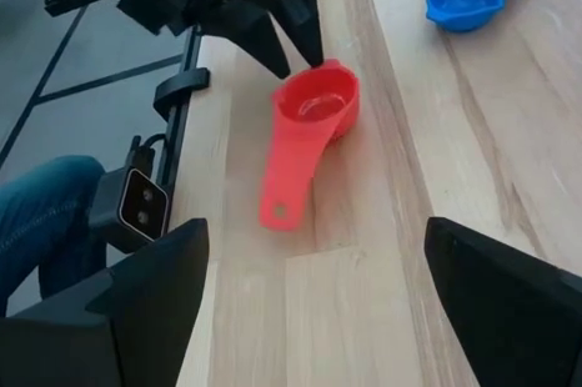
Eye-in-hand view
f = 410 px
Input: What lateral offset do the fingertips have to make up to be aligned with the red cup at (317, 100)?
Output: Close to 0.020 metres right.
